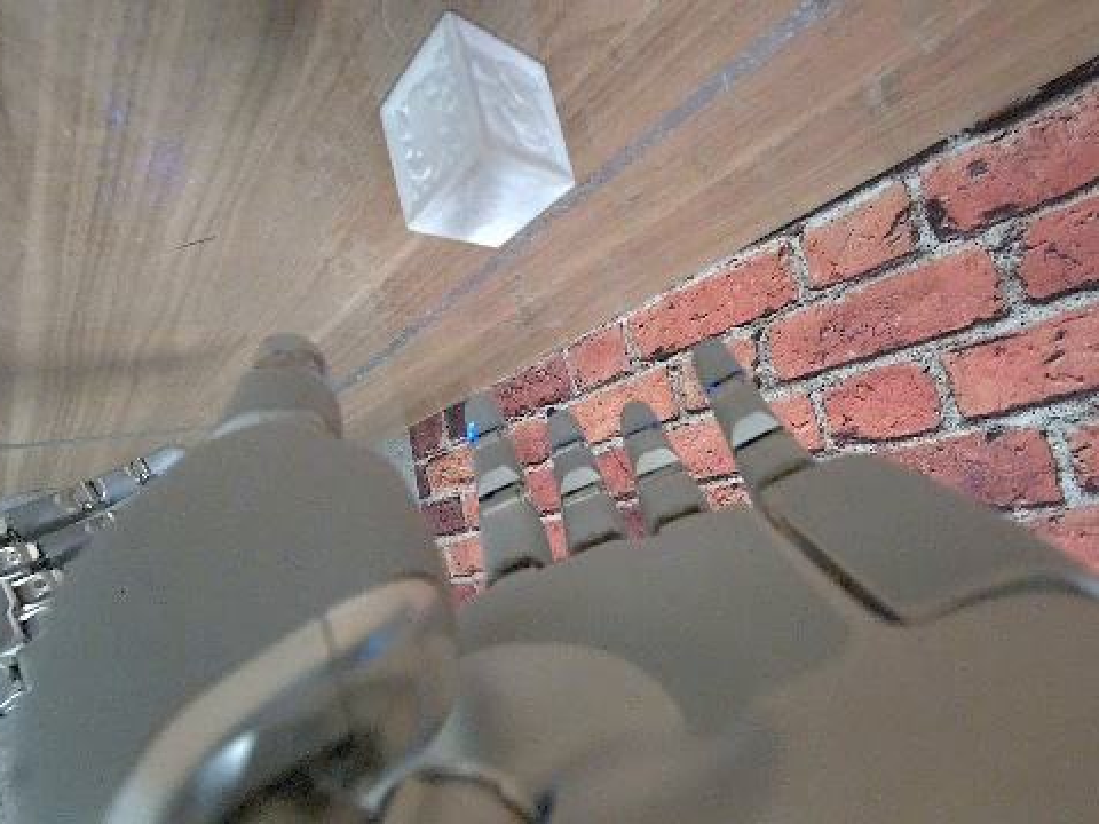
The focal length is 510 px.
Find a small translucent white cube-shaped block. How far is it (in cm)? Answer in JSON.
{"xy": [472, 129], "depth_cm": 18.5}
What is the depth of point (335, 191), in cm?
26.0
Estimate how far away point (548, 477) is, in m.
0.734
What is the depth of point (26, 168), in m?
0.196
